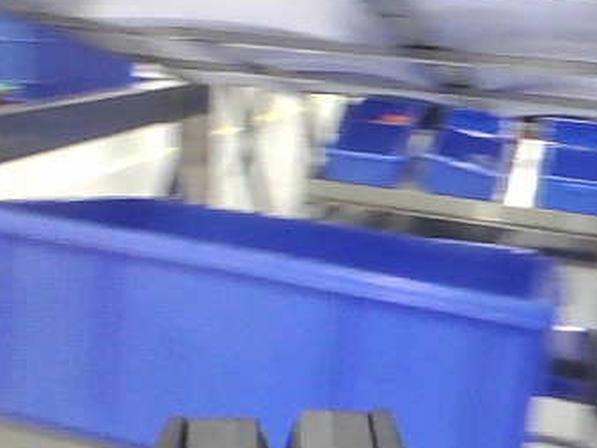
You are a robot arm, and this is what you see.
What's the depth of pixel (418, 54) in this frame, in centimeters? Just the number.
77.4

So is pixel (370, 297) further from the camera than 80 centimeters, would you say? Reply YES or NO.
NO

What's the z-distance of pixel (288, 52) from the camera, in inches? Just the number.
33.3

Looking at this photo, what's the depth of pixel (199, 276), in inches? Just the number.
25.0

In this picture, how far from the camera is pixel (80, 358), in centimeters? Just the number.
68.5

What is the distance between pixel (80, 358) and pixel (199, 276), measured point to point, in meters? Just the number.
0.131

